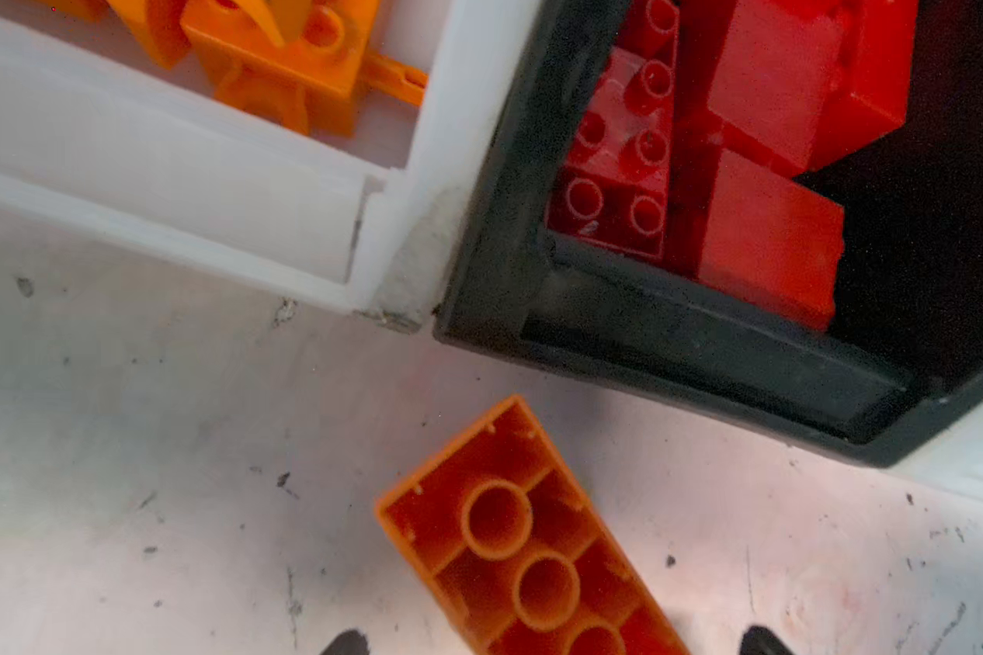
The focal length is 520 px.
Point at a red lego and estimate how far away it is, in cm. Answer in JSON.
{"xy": [752, 229], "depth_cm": 12.3}
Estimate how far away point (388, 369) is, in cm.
12.6
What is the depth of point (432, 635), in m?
0.12
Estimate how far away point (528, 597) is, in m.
0.10
